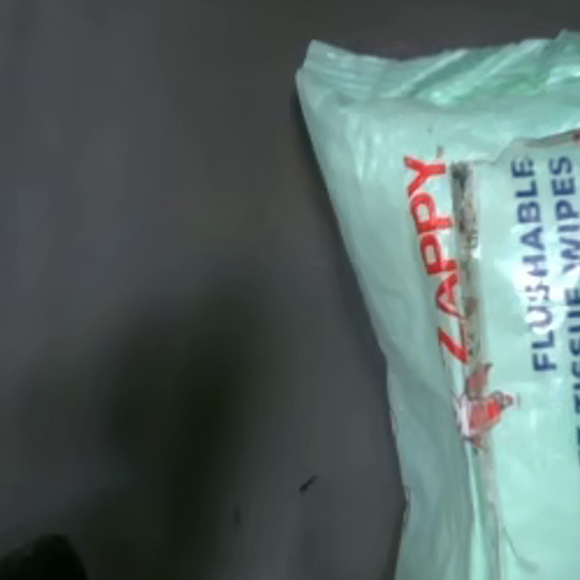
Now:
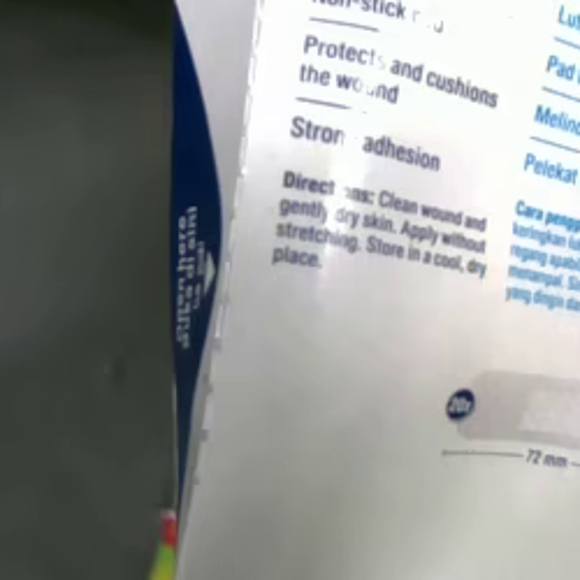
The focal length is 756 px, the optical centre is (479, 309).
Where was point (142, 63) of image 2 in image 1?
out of view
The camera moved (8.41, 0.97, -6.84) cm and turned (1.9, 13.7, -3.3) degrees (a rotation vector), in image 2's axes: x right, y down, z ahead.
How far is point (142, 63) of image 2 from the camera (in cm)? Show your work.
Match in image 1: out of view, so can't triangulate
Estimated depth ≈ 21.6 cm
